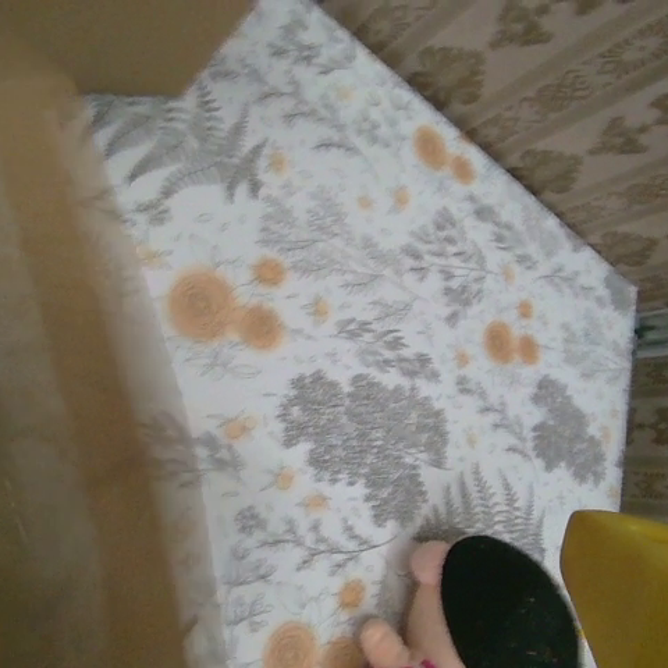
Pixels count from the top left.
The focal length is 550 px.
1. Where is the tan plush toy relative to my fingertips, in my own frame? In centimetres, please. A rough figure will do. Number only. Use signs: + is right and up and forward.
12, -22, 15
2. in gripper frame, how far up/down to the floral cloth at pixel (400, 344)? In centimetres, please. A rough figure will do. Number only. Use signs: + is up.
-11
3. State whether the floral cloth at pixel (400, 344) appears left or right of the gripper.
right
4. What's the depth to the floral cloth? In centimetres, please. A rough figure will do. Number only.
42
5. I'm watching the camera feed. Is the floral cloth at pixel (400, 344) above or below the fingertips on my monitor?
above
